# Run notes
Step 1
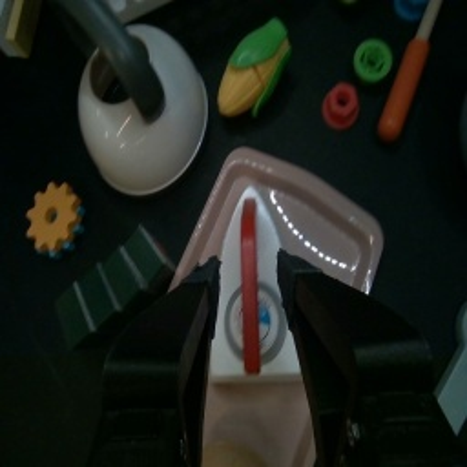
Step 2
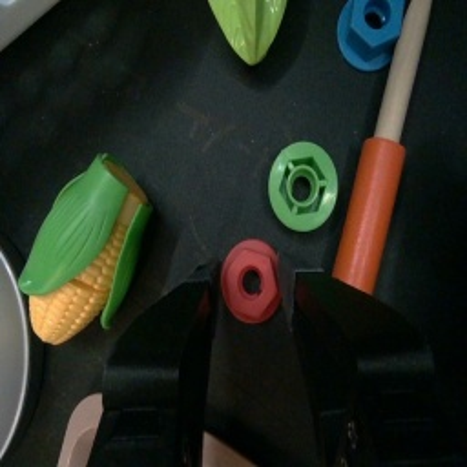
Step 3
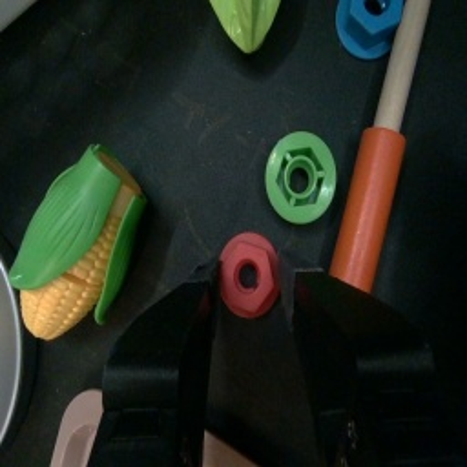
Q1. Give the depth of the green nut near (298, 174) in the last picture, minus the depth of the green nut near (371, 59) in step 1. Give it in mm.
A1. -126mm

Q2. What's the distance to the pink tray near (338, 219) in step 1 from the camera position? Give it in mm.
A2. 245mm

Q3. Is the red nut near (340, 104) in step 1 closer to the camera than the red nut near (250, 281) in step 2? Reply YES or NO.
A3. NO

